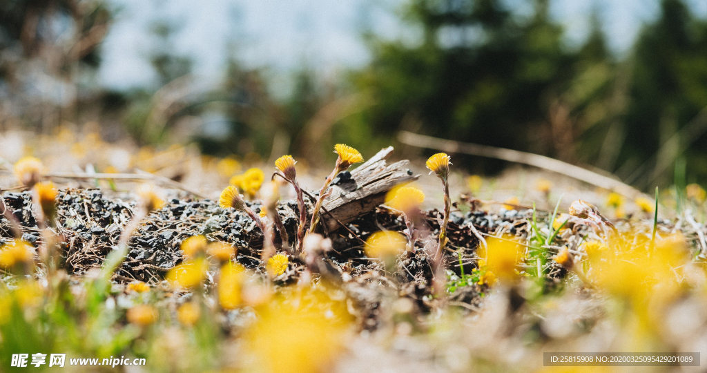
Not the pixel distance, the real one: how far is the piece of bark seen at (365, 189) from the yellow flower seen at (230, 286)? ~15.8 cm
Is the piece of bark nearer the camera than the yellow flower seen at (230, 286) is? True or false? false
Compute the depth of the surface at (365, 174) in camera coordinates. ~39.9 cm
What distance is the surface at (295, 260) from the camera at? ~34.0 cm
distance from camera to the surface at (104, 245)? ~35.1 cm
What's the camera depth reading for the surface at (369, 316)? ~26.8 cm
